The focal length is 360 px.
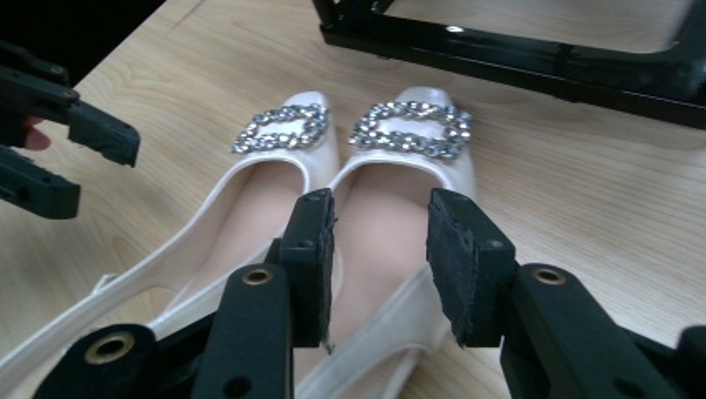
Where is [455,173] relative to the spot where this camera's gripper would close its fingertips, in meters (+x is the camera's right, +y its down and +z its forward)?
(0.040, -0.018, 0.057)

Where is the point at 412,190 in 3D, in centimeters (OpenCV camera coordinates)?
(3.2, -0.5, 19.6)

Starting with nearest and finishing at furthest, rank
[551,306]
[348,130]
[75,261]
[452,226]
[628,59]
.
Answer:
[551,306] < [452,226] < [628,59] < [348,130] < [75,261]

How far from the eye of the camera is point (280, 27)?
0.341m

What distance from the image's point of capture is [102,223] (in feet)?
0.947

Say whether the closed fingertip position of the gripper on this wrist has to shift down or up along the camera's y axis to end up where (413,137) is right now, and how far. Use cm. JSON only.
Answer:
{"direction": "up", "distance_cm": 3.7}

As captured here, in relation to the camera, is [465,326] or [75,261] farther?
[75,261]

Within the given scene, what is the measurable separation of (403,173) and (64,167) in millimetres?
345

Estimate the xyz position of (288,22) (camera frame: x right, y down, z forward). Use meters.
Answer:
(-0.060, -0.167, 0.341)

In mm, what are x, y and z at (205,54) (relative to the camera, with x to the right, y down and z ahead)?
(-148, -147, 364)

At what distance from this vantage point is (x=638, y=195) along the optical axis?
0.167 metres

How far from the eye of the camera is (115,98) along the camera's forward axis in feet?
1.250

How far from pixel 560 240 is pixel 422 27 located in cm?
17.2

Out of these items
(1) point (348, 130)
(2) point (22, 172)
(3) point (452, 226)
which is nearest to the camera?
(3) point (452, 226)

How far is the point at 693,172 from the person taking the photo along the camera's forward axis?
164 mm

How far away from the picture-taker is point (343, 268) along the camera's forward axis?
0.647 ft

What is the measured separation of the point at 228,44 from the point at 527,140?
0.974ft

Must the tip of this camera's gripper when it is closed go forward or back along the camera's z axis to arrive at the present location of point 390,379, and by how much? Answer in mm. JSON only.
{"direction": "forward", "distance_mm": 41}

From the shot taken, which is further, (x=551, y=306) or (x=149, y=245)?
(x=149, y=245)

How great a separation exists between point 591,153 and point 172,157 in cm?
29.6

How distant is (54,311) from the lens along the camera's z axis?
25.9cm

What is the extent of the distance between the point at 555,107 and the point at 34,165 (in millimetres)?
264

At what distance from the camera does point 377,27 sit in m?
0.272

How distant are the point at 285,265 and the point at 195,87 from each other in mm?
320

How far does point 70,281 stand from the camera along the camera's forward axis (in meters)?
0.268

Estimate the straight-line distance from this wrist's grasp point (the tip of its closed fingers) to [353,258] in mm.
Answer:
90
